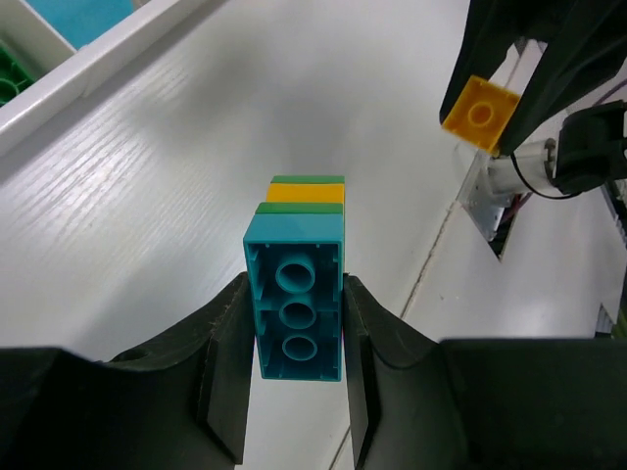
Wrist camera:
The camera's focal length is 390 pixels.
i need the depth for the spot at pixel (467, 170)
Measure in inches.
20.4 inches.
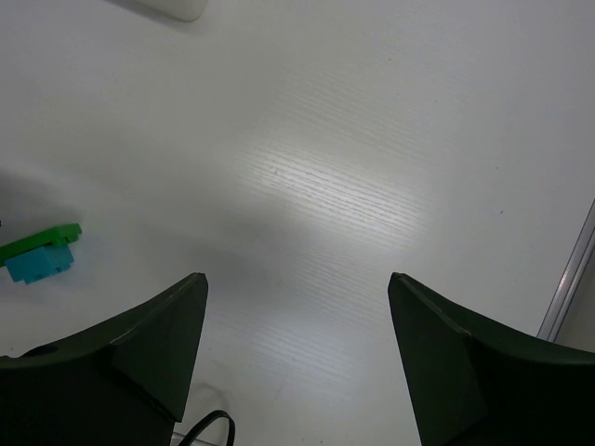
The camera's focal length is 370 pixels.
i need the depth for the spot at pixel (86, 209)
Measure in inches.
12.1 inches.
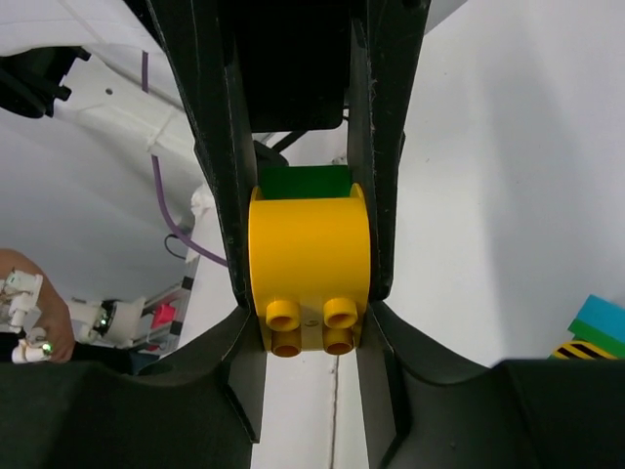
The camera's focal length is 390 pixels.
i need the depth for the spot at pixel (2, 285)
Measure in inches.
32.7 inches.
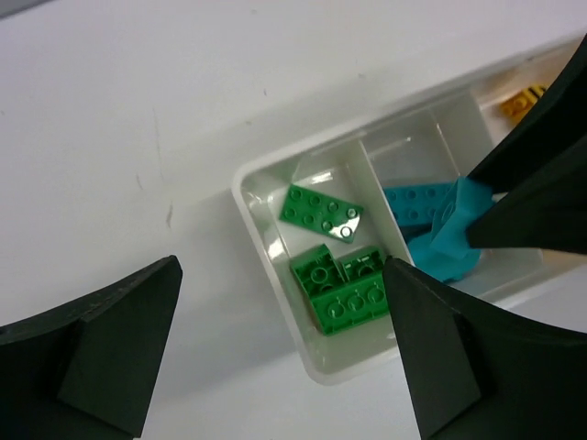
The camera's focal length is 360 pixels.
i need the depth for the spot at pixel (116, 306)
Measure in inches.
3.9 inches.
